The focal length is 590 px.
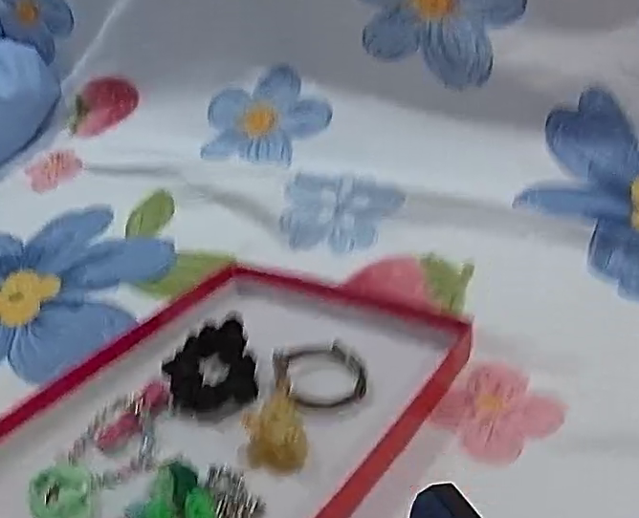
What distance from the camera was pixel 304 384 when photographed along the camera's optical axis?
37.2 centimetres

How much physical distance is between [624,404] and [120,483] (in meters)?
0.305

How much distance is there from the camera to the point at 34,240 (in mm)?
561

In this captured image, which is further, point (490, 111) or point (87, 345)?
point (490, 111)

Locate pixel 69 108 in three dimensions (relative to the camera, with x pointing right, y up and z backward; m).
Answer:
(-0.338, 0.218, -0.753)

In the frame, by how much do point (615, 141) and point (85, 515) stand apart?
1.795 feet

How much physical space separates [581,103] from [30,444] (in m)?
0.558

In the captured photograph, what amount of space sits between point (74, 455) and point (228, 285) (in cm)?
19.8

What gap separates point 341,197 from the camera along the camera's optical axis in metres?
0.535

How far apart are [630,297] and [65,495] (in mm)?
403

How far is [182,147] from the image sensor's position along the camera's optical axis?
2.121 feet

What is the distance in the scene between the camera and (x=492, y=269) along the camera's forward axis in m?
0.442

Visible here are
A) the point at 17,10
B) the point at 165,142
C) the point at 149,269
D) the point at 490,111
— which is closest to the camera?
the point at 149,269

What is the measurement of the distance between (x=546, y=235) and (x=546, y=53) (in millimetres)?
196

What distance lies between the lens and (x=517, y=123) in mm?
552

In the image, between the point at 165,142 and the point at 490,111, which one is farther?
the point at 165,142

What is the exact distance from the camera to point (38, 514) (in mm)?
278

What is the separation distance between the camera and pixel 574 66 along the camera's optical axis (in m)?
0.524

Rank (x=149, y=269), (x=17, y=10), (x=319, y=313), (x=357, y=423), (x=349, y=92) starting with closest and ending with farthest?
(x=357, y=423), (x=319, y=313), (x=149, y=269), (x=349, y=92), (x=17, y=10)

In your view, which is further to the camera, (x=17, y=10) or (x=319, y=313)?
(x=17, y=10)

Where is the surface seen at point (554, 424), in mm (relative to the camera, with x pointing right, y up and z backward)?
(141, -90, -316)

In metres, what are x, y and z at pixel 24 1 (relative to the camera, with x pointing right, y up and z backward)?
(-0.402, 0.391, -0.725)

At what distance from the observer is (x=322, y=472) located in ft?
1.001
